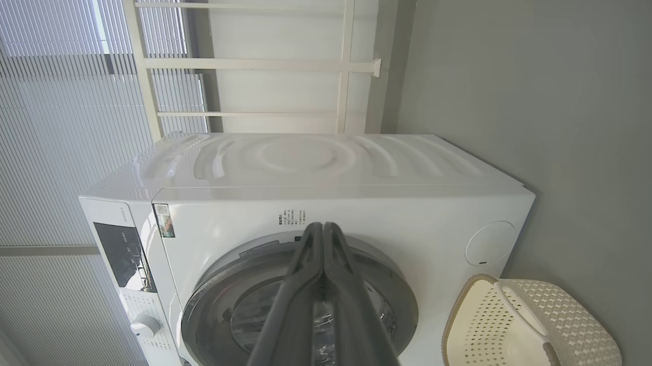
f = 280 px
Depth reading at the point at x=267, y=173?
A: 238 mm
B: 519 mm
B
How far from the camera would you say the point at x=135, y=314 is?
A: 526 mm
B: 331 mm
C: 1330 mm
D: 837 mm
A
What's the length of the vector from the point at x=135, y=314 to the point at x=401, y=35?
A: 267 mm
B: 130 mm
C: 1128 mm
D: 548 mm
C
